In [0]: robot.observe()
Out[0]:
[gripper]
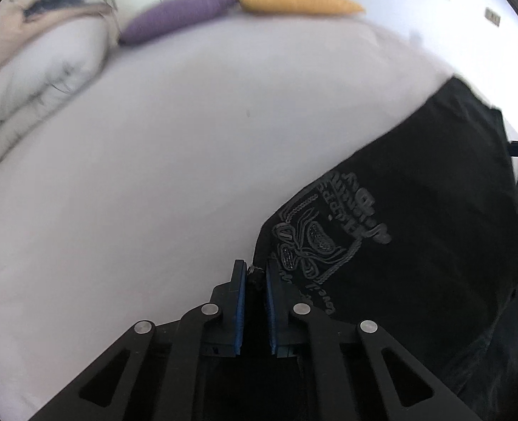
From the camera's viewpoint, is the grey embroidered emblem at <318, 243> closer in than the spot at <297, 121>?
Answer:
yep
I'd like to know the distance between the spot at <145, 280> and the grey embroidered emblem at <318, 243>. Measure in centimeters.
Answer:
11.7 cm
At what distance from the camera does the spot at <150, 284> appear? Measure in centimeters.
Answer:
12.8 cm
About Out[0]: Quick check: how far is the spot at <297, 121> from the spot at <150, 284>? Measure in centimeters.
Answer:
18.4 cm
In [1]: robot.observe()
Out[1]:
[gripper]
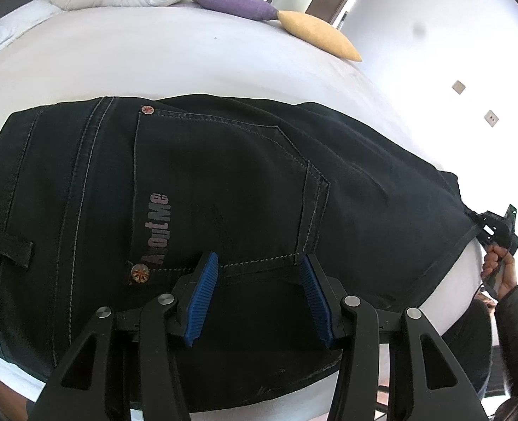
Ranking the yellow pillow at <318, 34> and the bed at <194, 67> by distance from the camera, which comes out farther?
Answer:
the yellow pillow
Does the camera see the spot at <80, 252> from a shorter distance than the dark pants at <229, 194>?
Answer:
yep
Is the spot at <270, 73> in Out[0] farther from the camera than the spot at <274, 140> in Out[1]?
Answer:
yep
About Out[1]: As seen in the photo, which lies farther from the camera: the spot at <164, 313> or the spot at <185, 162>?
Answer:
the spot at <185, 162>
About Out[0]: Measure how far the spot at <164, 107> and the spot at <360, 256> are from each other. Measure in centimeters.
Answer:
24.7 cm
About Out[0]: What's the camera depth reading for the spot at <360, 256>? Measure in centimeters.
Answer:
12.8 cm
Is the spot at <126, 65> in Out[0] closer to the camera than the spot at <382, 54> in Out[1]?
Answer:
yep
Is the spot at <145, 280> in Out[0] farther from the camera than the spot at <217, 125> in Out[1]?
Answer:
nope
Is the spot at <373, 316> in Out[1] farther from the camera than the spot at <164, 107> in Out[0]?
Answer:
nope
